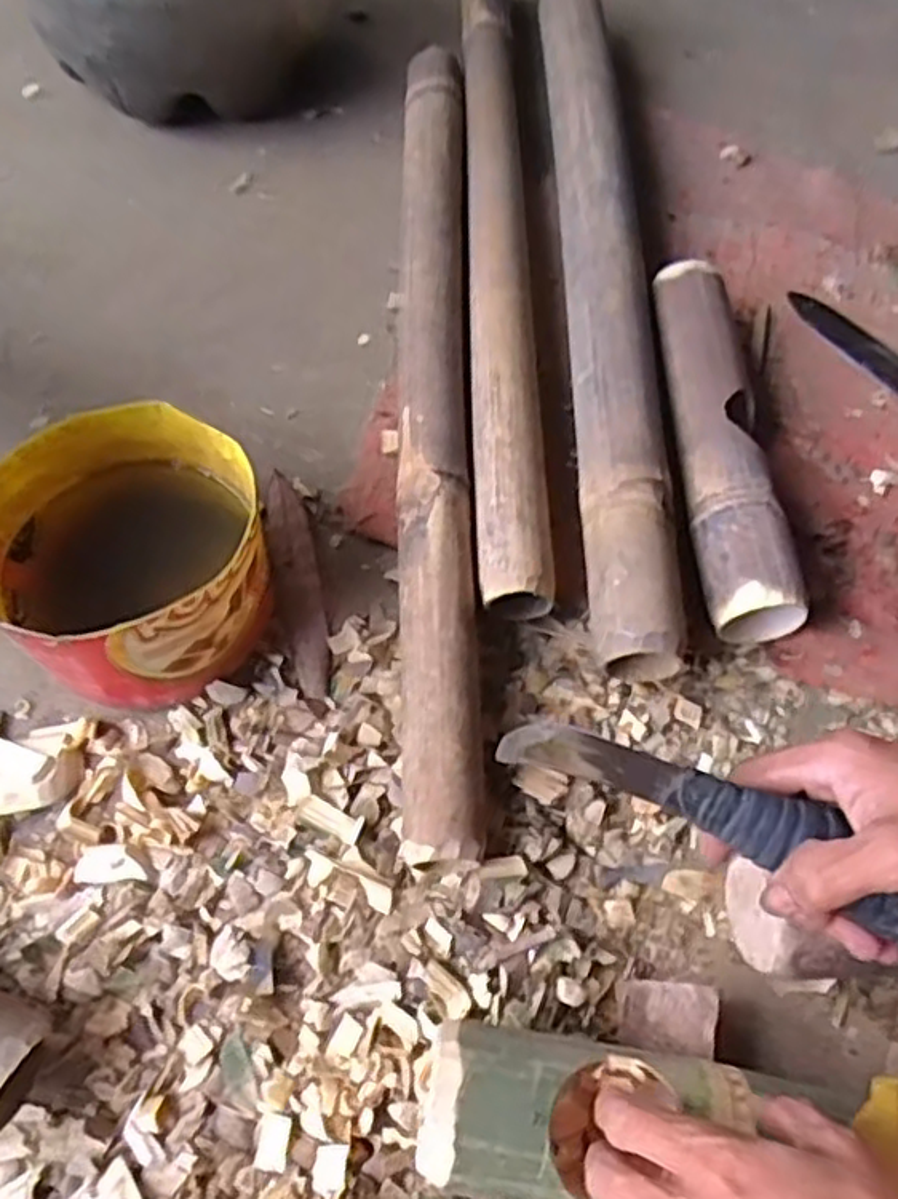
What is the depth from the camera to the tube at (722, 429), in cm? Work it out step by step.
Edge pixels: (671, 262), (768, 642)
True size across the line of sight ≈ 25.8 cm
Apparent size = √((768 - 671)² + (642 - 262)²) = 392 px
Focal length ≈ 930 px
Distance = focal length × true size / apparent size = 930 × 25.8 / 392 = 61.2 cm
